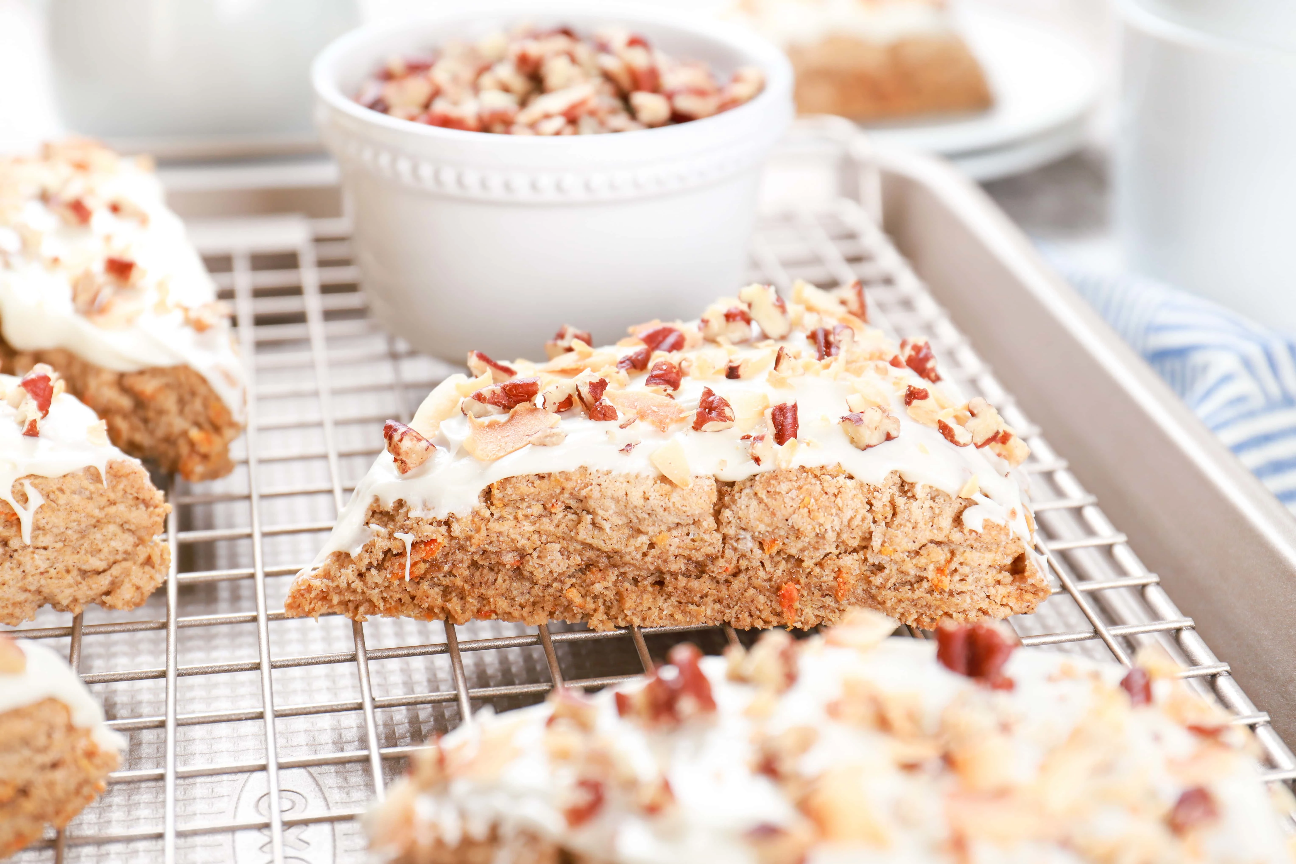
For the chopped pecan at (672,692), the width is 7mm.
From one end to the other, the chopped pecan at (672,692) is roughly 11mm.
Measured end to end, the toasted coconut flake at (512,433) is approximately 14mm.
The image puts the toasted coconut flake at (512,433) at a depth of 283mm.
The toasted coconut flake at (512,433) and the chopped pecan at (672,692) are 61mm apart.
